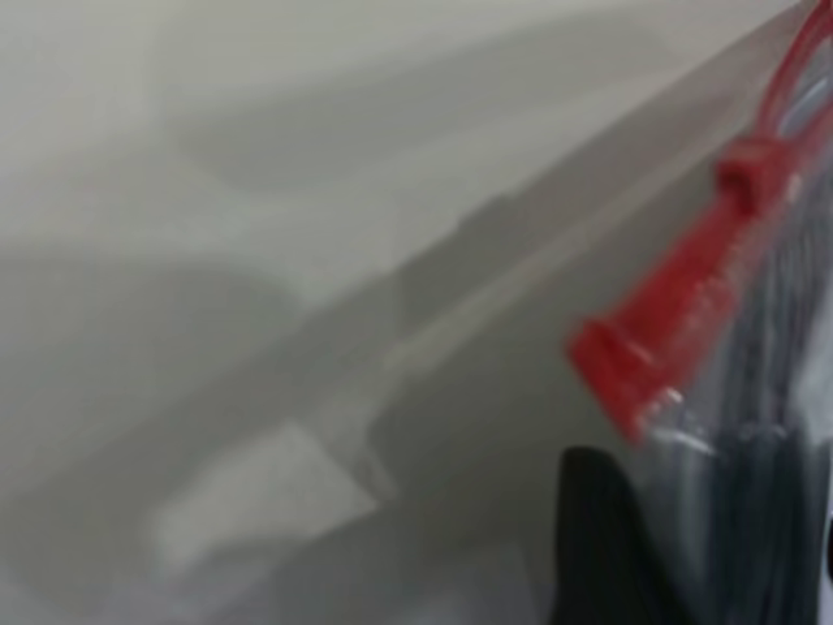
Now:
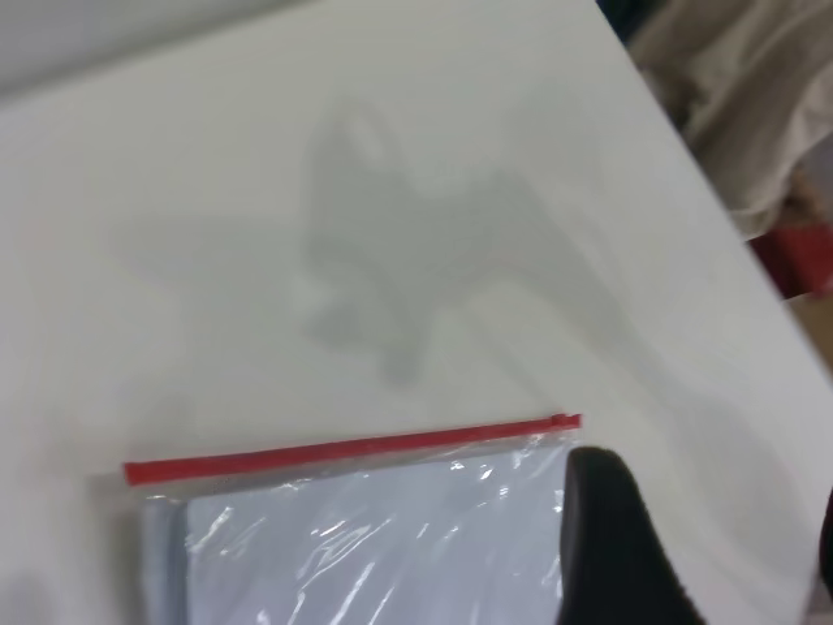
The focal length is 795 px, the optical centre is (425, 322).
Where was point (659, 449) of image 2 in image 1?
out of view
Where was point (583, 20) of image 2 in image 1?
out of view
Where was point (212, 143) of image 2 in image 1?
out of view
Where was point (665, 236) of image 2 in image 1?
out of view
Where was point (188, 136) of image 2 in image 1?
out of view
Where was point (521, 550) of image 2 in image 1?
out of view
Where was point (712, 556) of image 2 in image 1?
out of view
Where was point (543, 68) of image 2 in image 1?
out of view
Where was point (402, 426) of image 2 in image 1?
out of view
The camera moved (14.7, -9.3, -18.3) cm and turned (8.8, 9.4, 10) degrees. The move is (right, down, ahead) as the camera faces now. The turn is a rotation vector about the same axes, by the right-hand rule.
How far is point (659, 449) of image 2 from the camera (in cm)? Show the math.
Match in image 1: out of view, so can't triangulate
Estimated depth ≈ 60.5 cm
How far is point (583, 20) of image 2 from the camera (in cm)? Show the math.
Match in image 1: out of view, so can't triangulate
Estimated depth ≈ 74.7 cm
